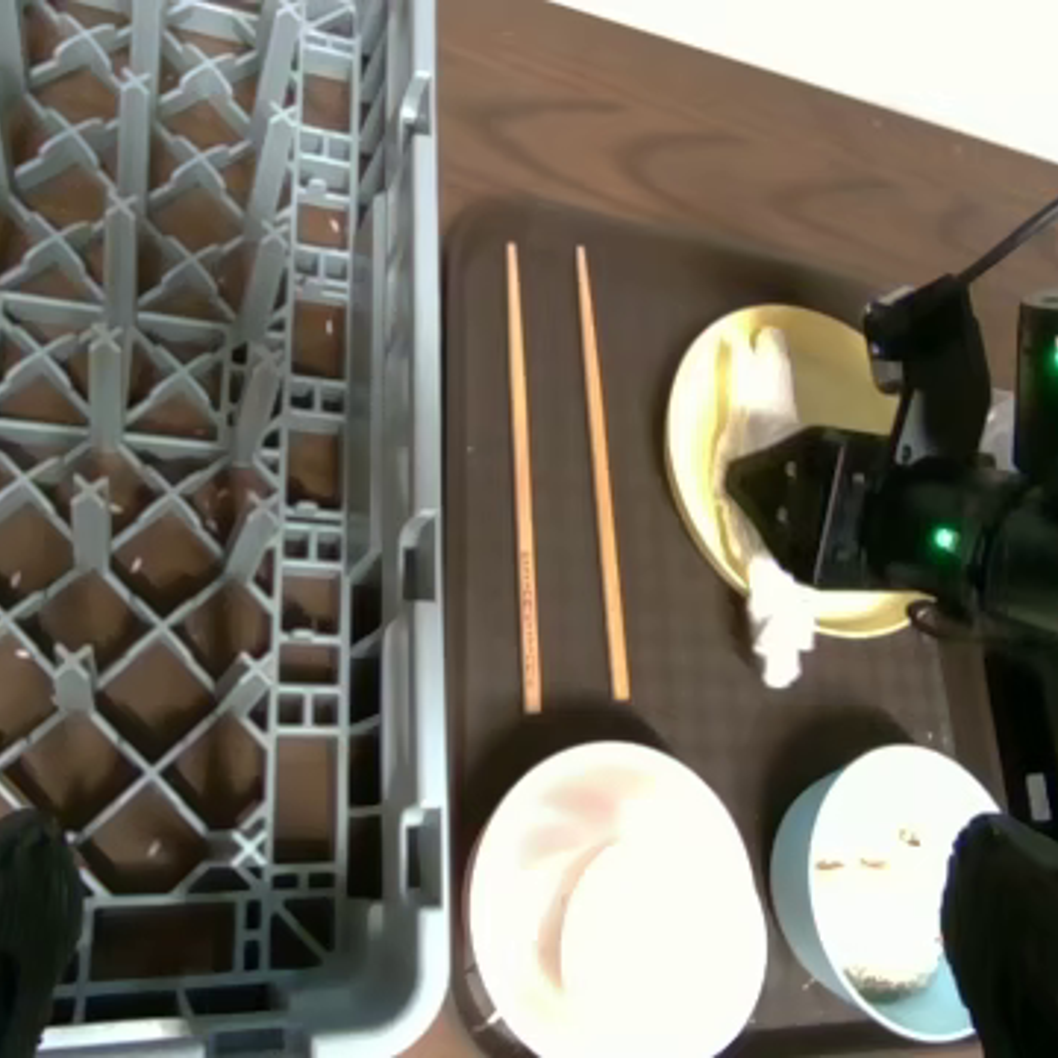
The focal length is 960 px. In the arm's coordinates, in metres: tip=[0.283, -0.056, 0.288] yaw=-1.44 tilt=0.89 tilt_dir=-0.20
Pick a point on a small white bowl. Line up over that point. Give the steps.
Small white bowl: pixel (612, 886)
Where the gripper would land: (199, 884)
Error right in the image ≈ 0.166 m
Error up in the image ≈ 0.001 m
Image right, in the arm's axes = (cos(yaw), sin(yaw)) = (cos(-1.44), sin(-1.44)) = (0.130, -0.991)
Image up, in the arm's axes = (-sin(yaw), cos(yaw)) = (0.991, 0.130)
Move = error right × image right + error up × image up = 0.166 × (0.130, -0.991) + 0.001 × (0.991, 0.130) = (0.023, -0.164) m
Goal = tip + move = (0.283, -0.056) + (0.023, -0.164) = (0.306, -0.220) m
Distance to move = √(0.023² + (-0.164)²) = 0.166 m
Lined up before the move (within 0.02 m)? 0.166 ≥ 0.02, so no
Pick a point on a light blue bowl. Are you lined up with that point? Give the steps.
Light blue bowl: pixel (906, 789)
Where the gripper would land: (199, 884)
Error right in the image ≈ 0.319 m
Error up in the image ≈ 0.045 m
Image right, in the arm's axes = (cos(yaw), sin(yaw)) = (cos(-1.44), sin(-1.44)) = (0.130, -0.991)
Image up, in the arm's axes = (-sin(yaw), cos(yaw)) = (0.991, 0.130)
Move = error right × image right + error up × image up = 0.319 × (0.130, -0.991) + 0.045 × (0.991, 0.130) = (0.086, -0.310) m
Goal = tip + move = (0.283, -0.056) + (0.086, -0.310) = (0.369, -0.366) m
Distance to move = √(0.086² + (-0.310)²) = 0.322 m
Lined up (within 0.02 m)? 0.322 ≥ 0.02, so no
